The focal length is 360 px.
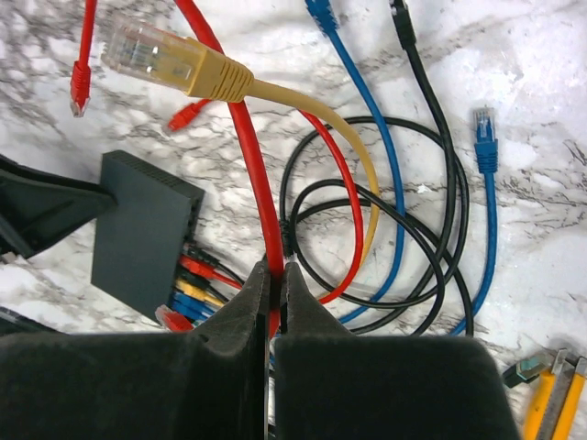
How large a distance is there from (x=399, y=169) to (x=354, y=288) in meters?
0.112

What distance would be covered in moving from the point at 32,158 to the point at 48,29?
5.59 inches

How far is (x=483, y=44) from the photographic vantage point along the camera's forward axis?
227 millimetres

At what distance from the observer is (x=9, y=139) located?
1.318 feet

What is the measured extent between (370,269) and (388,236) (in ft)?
0.113

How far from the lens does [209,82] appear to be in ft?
0.360

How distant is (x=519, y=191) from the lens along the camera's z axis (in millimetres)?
248

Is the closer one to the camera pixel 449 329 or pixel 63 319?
pixel 449 329

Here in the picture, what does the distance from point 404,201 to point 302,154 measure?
0.293ft

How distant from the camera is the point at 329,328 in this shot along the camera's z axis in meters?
0.079

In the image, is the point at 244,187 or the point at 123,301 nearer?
the point at 244,187

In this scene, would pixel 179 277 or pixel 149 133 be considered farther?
pixel 179 277

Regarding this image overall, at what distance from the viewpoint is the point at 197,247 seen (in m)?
0.359

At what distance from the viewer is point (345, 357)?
32 millimetres

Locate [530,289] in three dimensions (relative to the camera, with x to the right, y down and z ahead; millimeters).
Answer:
(176, 50, 268)

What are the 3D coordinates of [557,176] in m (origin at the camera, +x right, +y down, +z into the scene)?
(0.174, -0.031, 0.237)

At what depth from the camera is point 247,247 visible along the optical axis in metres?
0.341

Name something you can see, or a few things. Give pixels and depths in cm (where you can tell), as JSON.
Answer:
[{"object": "red plug", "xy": [174, 319]}, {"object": "red cable", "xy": [248, 146]}, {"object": "switch", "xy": [143, 228], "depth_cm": 34.3}, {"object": "free yellow plug", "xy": [165, 59], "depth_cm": 9.9}]
